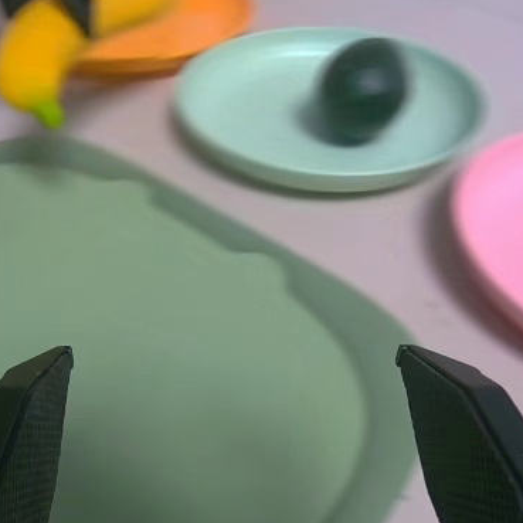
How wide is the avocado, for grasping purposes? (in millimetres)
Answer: 51
